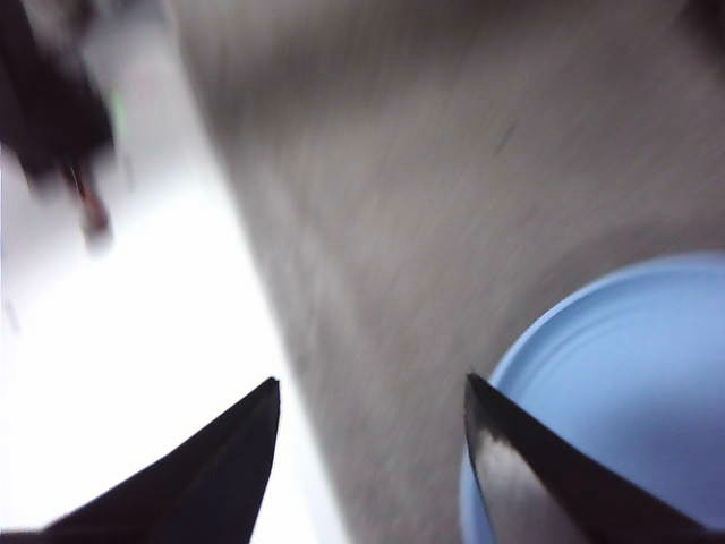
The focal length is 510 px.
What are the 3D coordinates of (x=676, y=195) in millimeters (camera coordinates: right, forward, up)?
(148, 249, 36)

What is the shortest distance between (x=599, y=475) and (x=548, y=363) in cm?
15.5

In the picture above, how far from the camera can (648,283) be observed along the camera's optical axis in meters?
0.223

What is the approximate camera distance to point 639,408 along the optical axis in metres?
0.223

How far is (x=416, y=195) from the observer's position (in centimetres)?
27.2

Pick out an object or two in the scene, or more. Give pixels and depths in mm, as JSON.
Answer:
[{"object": "blue plate", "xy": [634, 374], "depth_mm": 225}]

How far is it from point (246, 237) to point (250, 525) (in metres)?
0.197

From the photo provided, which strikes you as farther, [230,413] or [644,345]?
[644,345]

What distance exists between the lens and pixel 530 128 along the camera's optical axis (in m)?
0.271

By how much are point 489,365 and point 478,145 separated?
11.6cm

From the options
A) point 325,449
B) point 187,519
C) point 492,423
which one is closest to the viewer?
point 187,519

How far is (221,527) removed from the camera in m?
0.087

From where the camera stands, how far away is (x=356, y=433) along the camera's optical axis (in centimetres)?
24.7

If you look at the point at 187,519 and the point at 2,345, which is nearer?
the point at 187,519

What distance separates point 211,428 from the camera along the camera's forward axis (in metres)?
0.095

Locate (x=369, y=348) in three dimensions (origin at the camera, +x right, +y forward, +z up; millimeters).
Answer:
(-1, 256, -39)

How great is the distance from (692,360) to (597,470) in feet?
0.589

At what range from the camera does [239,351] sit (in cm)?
26.7
